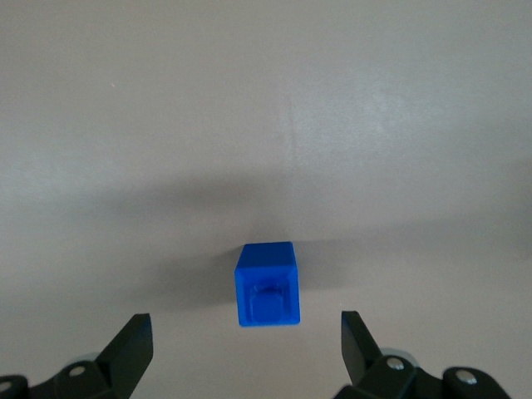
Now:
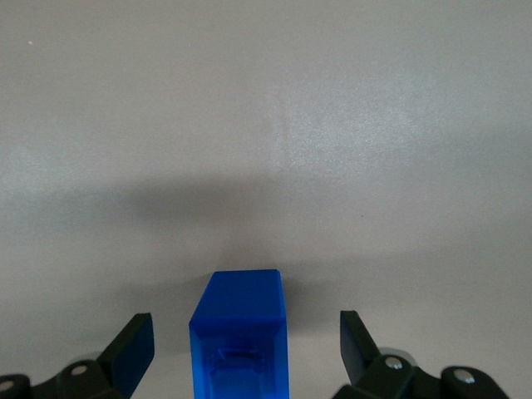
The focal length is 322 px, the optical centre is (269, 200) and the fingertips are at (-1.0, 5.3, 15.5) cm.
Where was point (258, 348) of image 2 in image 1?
[279, 285]
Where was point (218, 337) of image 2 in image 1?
[254, 278]
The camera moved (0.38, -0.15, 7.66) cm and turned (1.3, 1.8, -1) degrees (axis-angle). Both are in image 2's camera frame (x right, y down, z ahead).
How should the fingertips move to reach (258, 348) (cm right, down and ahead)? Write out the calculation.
Match in image 1: (279, 285)
Lens distortion: small
Corrected for the turn = (279, 285) rotated by (-1.3, -1.8, 1) degrees = (267, 293)
Shift in y = 293 - 348 = -55 px
Pixels from centre = 293 - 200 = 93 px
Depth = (focal length × move down - pixels from centre × move ahead) / shift = (322 × (-0.15) - 93 × 7.66) / (-55) = (-48.3 - 712.38) / (-55) = -760.68 / (-55) = 13.8 cm
Right of the camera = (x - centre x) × depth / focal length = (258 - 269) × 13.8 / 322 = -0.5 cm
Down from the camera = (y - centre y) × depth / focal length = (348 - 200) × 13.8 / 322 = 6.3 cm
From the fingertips = (right, down, depth) - fingertips = (-0.5, 6.3, 13.8) - (-1.0, 5.3, 15.5) = (0.5, 1.0, -1.7) cm
Between the fingers? yes
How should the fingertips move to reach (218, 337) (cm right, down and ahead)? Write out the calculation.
Match in image 1: (254, 278)
Lens distortion: small
Corrected for the turn = (254, 278) rotated by (-1.3, -1.8, 1) degrees = (242, 286)
Shift in y = 286 - 337 = -51 px
Pixels from centre = 286 - 200 = 86 px
Depth = (focal length × move down - pixels from centre × move ahead) / shift = (322 × (-0.15) - 86 × 7.66) / (-51) = (-48.3 - 658.76) / (-51) = -707.06 / (-51) = 13.9 cm
Right of the camera = (x - centre x) × depth / focal length = (218 - 269) × 13.9 / 322 = -2.2 cm
Down from the camera = (y - centre y) × depth / focal length = (337 - 200) × 13.9 / 322 = 5.9 cm
From the fingertips = (right, down, depth) - fingertips = (-2.2, 5.9, 13.9) - (-1.0, 5.3, 15.5) = (-1.2, 0.6, -1.6) cm
Between the fingers? yes
